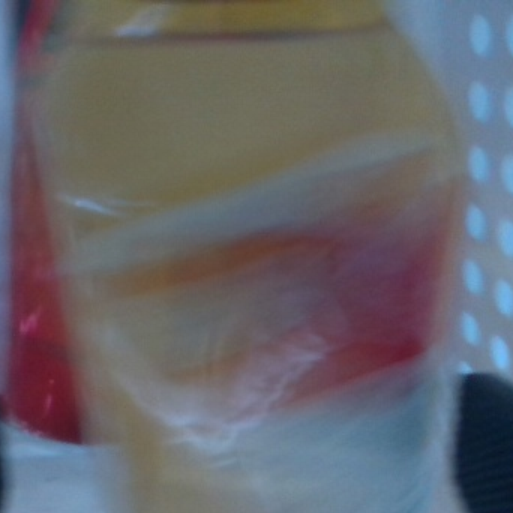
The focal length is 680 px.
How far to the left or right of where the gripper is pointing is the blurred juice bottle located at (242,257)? Measured sideways from the fingers, the position of the blurred juice bottle located at (242,257) is 1.0 centimetres right.
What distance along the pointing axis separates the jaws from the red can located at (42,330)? Along the tool axis, the red can located at (42,330) sits beyond the tool tip by 10.2 centimetres.
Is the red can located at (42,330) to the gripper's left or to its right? With the gripper as reference, the red can located at (42,330) sits to the left.
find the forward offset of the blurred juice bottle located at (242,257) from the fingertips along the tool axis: In the gripper's forward direction, the gap from the tips to the blurred juice bottle located at (242,257) measures 11.2 centimetres.
